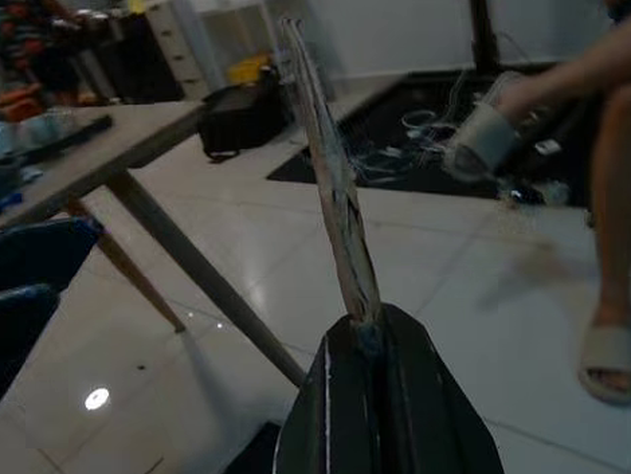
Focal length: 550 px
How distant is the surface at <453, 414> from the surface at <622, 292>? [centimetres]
111.5 centimetres
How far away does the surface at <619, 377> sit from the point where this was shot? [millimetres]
949 millimetres
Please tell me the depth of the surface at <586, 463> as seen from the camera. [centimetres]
87.5 centimetres
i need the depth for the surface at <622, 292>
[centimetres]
102.8 centimetres
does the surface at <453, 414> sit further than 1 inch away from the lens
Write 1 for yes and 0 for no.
1
